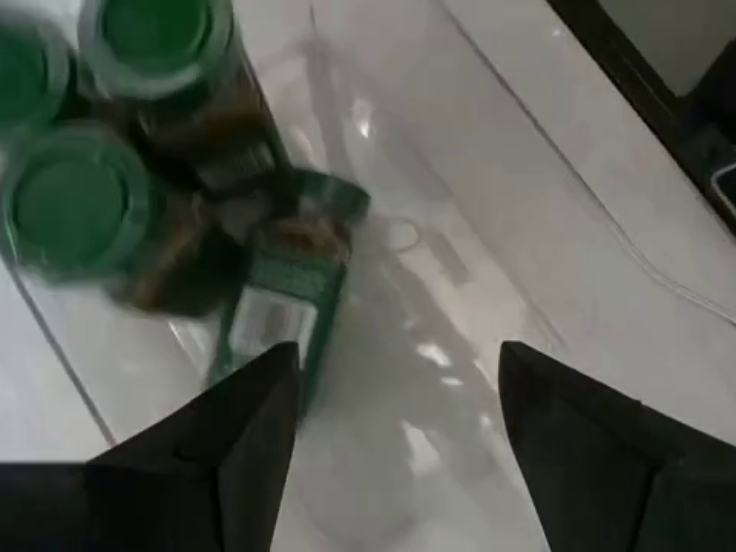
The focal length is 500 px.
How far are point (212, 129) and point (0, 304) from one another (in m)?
0.167

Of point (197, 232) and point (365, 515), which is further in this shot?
point (365, 515)

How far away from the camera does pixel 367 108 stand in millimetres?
252

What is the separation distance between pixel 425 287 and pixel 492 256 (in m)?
0.036

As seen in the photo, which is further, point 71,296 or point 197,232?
point 71,296

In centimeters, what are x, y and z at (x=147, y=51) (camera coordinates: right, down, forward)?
(-5.7, -5.9, 12.8)

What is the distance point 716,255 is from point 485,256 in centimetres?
11.6

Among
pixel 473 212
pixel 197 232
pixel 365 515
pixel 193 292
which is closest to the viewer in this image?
pixel 197 232

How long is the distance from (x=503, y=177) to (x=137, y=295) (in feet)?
0.584

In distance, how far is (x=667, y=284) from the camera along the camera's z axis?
244 mm

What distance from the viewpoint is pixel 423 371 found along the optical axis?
9.25 inches

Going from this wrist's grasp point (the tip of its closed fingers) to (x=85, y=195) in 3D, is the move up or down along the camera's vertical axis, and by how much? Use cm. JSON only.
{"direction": "up", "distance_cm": 4.1}

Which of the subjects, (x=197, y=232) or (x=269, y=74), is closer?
(x=197, y=232)

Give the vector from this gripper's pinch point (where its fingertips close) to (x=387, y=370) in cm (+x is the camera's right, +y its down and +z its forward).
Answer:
(0.1, 2.4, 12.5)

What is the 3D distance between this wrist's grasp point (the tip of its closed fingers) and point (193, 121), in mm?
92

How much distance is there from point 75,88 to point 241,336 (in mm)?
92

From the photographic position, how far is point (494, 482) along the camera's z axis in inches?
9.01

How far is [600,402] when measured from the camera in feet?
0.251

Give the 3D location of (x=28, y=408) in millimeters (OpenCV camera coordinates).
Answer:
(-160, 62, 228)

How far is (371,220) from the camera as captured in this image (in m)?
0.244

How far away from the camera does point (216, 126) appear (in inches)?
5.86

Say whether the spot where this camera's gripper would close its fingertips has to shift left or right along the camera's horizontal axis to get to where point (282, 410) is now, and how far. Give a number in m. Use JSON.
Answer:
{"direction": "left", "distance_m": 0.023}

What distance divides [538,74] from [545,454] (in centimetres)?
22.6

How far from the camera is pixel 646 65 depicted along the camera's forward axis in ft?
0.850

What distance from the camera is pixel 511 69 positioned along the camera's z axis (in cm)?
25.7

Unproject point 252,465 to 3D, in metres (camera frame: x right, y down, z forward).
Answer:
(-0.017, 0.028, 0.072)

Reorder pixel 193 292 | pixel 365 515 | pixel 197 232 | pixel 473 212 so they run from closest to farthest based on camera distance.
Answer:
pixel 197 232
pixel 193 292
pixel 365 515
pixel 473 212
